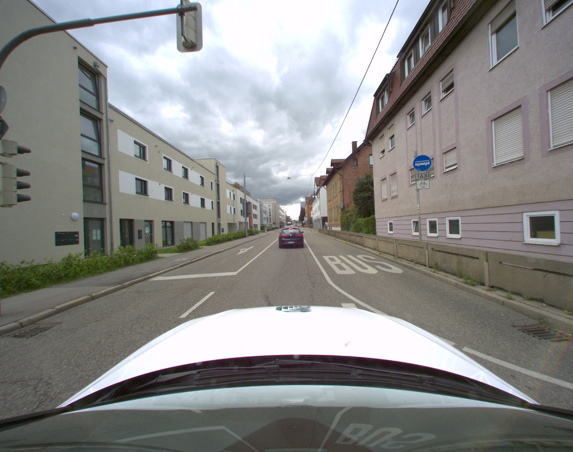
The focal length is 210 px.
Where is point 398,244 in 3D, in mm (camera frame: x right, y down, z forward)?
(4456, 808, 8849)

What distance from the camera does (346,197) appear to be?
91.0 feet

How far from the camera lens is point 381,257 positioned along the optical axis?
9.55m

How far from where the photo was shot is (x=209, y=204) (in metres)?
30.3

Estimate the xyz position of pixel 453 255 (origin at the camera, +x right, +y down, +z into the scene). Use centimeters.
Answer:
(439, 82, 576)

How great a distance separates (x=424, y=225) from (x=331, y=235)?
48.7 ft

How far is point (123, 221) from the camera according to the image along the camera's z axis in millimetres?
16803

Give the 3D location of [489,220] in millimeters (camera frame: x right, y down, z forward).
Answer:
(6152, -120, 6631)

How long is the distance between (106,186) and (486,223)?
19423 millimetres

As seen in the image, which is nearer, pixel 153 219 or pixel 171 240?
pixel 153 219

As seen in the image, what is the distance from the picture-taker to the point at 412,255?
786cm

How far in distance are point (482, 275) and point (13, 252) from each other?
16.7m

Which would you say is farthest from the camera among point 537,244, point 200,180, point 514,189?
point 200,180

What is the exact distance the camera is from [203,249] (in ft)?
50.5

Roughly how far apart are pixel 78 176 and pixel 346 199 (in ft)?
81.0

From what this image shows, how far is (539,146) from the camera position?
204 inches

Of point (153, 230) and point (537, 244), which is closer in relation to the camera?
point (537, 244)

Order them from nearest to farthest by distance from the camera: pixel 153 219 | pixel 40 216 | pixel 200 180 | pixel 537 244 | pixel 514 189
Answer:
1. pixel 537 244
2. pixel 514 189
3. pixel 40 216
4. pixel 153 219
5. pixel 200 180

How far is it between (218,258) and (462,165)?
37.7 ft

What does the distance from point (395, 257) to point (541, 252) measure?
4.05 m

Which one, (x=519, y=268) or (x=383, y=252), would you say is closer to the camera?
(x=519, y=268)

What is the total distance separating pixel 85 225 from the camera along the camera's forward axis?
1246cm

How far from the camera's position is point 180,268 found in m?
9.12
